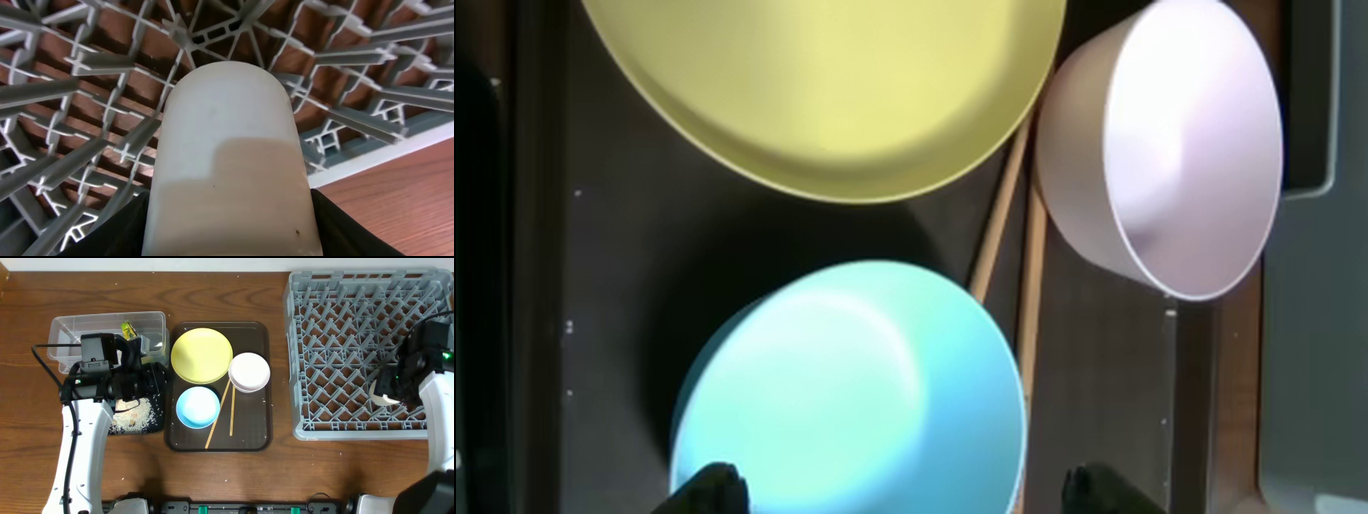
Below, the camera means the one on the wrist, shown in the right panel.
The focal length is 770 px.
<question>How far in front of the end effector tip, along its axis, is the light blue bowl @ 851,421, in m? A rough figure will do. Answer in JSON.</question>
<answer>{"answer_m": 0.14}</answer>
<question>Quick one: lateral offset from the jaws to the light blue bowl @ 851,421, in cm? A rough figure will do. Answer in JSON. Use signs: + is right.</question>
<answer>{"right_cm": -2}</answer>
